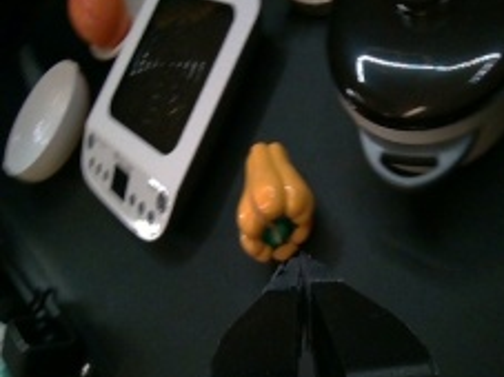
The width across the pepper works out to 49 millimeters.
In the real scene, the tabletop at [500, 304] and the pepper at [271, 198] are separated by 137 millimeters, point to point.
